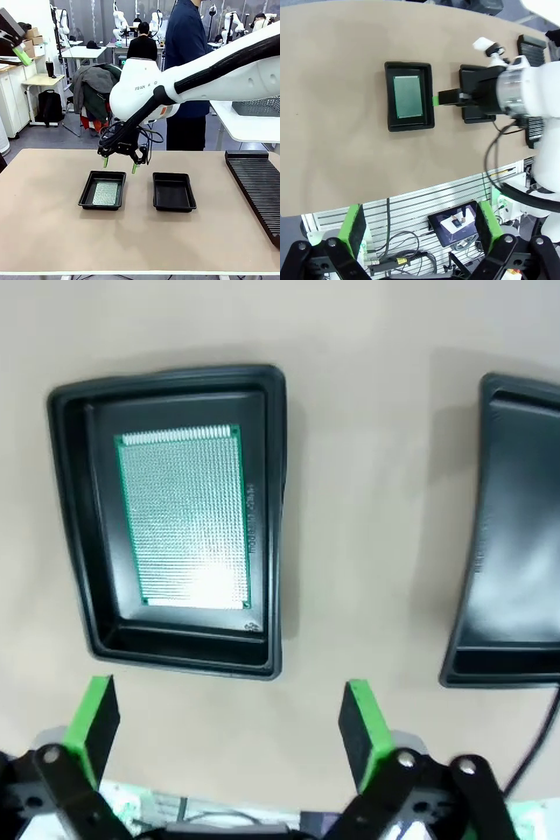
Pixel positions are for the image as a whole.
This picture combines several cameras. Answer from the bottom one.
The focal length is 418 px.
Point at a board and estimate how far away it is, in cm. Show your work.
Pixel: (186, 519)
Endpoints: (177, 429), (192, 607)
Apparent size = √((192 − 177)² + (607 − 429)²) = 179 px
True size ≈ 12.1 cm
Distance from the camera = focal length × true size / apparent size = 418 × 12.1 / 179 = 28.3 cm
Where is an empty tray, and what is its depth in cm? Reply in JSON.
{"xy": [532, 530], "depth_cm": 21.1}
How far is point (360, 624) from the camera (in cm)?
26.8
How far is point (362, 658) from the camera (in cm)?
27.8
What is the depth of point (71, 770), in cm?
9.2
